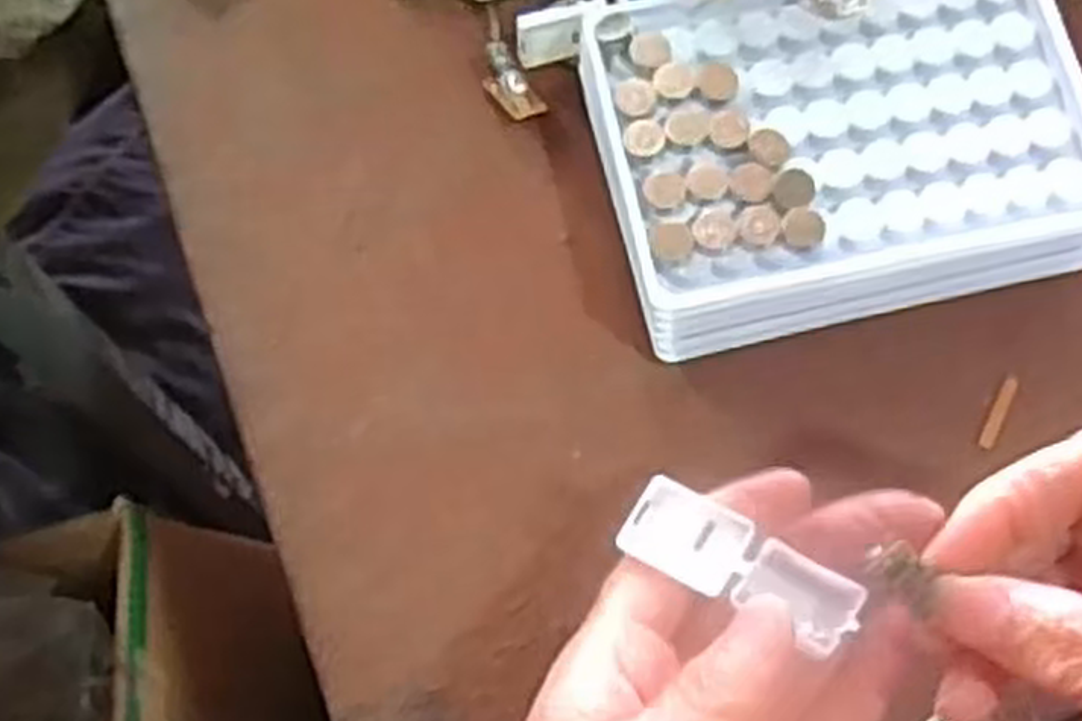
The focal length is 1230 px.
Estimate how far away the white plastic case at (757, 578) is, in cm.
27.7
